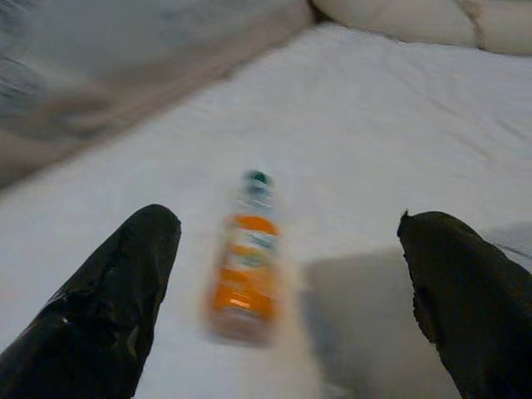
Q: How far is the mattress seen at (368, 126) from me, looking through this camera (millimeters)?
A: Estimated at 553 millimeters.
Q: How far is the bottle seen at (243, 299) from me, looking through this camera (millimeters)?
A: Estimated at 244 millimeters.
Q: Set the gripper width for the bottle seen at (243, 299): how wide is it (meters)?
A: Approximately 0.045 meters.
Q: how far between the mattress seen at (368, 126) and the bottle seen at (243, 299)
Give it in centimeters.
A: About 40.7 centimeters.
